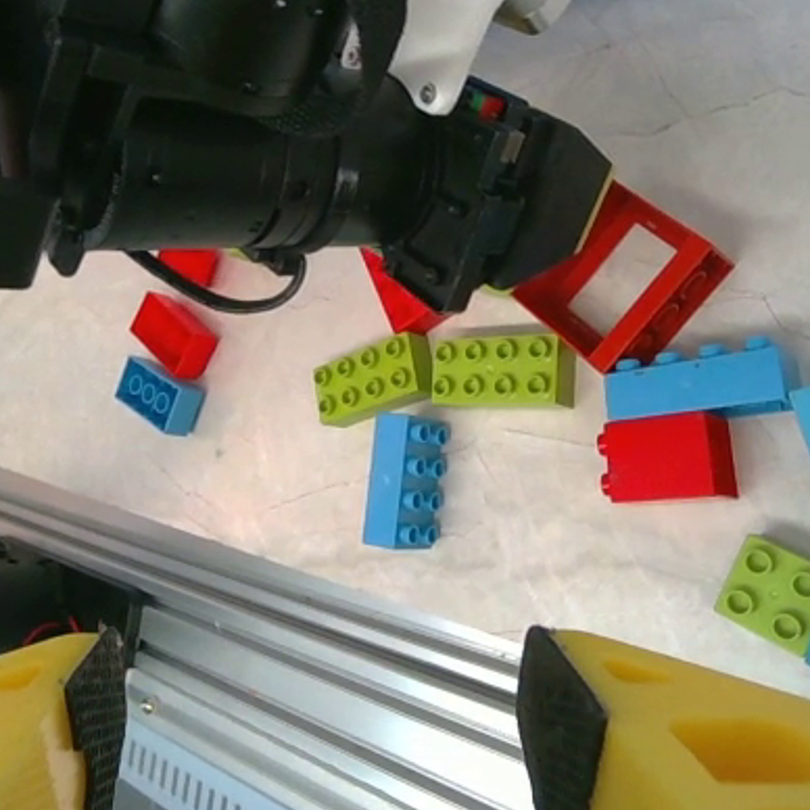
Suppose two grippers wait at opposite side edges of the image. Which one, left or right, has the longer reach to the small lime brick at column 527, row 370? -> left
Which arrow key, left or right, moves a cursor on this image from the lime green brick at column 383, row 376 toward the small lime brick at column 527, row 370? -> right
